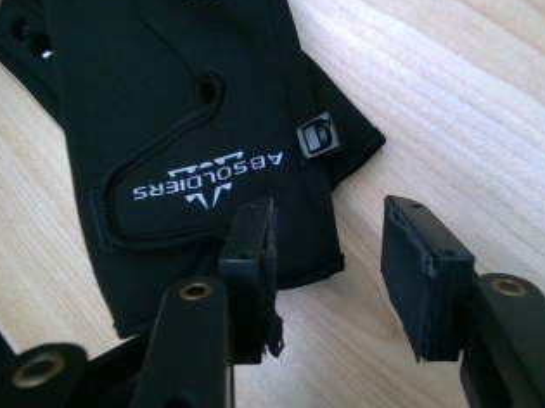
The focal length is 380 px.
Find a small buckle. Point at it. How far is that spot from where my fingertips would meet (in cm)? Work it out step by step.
Where the fingertips would meet: at (328, 222), depth ≈ 11.2 cm
Small buckle: at (319, 137), depth ≈ 12.3 cm
Forward = object depth - fingertip depth = 12.3 - 11.2 = 1.1 cm
Right of the fingertips ≈ -0.2 cm
Down from the fingertips ≈ -2.7 cm
Total distance = √(forward² + right² + down²) = √(1.1² + (-0.2)² + (-2.7)²) = 2.9 cm
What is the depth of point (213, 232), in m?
0.121
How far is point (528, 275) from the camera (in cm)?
13.1
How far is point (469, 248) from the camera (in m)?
0.135
